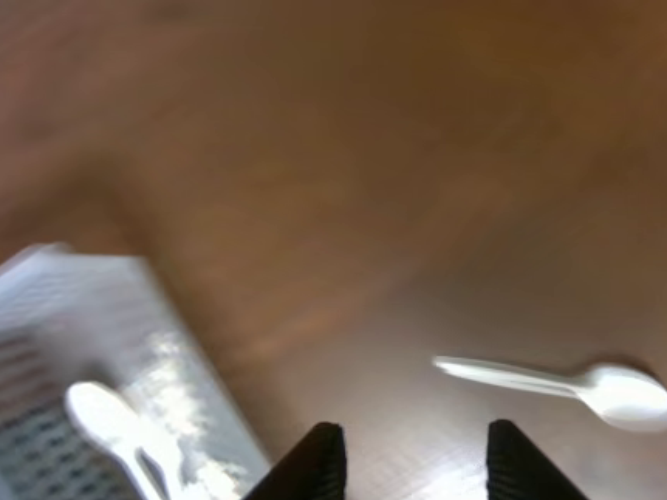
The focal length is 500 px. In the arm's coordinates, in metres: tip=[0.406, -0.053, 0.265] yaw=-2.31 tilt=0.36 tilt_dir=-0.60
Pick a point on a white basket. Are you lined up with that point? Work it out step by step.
White basket: pixel (56, 404)
Going straight down, the gripper lands at: (429, 295)
Gap right in the picture ≈ -0.281 m
Gap up in the picture ≈ -0.084 m
Picture right, in the arm's axes = (cos(yaw), sin(yaw)) = (cos(-2.31), sin(-2.31)) = (-0.674, -0.739)
Picture up, in the arm's axes = (-sin(yaw), cos(yaw)) = (0.739, -0.674)
Move = gap right × picture right + gap up × picture up = -0.281 × (-0.674, -0.739) + (-0.084) × (0.739, -0.674) = (0.127, 0.264) m
New position = tip + move = (0.406, -0.053) + (0.127, 0.264) = (0.533, 0.211) m
Length of the move = √(0.127² + 0.264²) = 0.293 m
Lined up (within 0.02 m)? 0.293 ≥ 0.02, so no
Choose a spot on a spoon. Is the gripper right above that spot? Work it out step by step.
Spoon: pixel (567, 386)
Going straight down, the gripper lands at: (429, 295)
Gap right in the picture ≈ 0.102 m
Gap up in the picture ≈ -0.066 m
Picture right, in the arm's axes = (cos(yaw), sin(yaw)) = (cos(-2.31), sin(-2.31)) = (-0.674, -0.739)
Picture up, in the arm's axes = (-sin(yaw), cos(yaw)) = (0.739, -0.674)
Move = gap right × picture right + gap up × picture up = 0.102 × (-0.674, -0.739) + (-0.066) × (0.739, -0.674) = (-0.118, -0.031) m
New position = tip + move = (0.406, -0.053) + (-0.118, -0.031) = (0.288, -0.084) m
Length of the move = √((-0.118)² + (-0.031)²) = 0.122 m
Lined up (within 0.02 m)? 0.122 ≥ 0.02, so no
